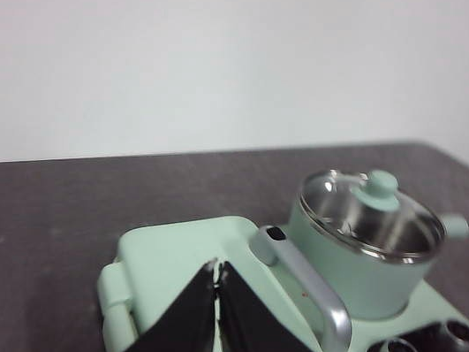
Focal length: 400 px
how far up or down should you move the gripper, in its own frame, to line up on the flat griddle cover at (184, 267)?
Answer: 151 millimeters down
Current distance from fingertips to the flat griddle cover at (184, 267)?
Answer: 284 millimeters
